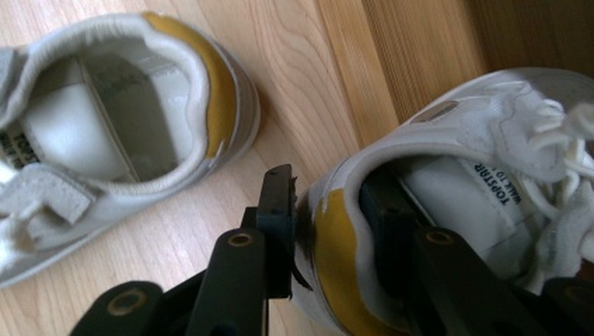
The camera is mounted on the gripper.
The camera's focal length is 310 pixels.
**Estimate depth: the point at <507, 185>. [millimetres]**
Somewhere near 85 millimetres.

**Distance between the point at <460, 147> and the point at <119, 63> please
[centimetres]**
Roughly 13 centimetres in a straight line.

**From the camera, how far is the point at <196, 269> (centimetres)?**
Somewhere near 15 centimetres.

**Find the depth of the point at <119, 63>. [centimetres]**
Its depth is about 13 centimetres.

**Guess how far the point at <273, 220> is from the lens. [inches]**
Maybe 3 inches.

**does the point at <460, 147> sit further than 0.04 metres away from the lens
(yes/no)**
yes

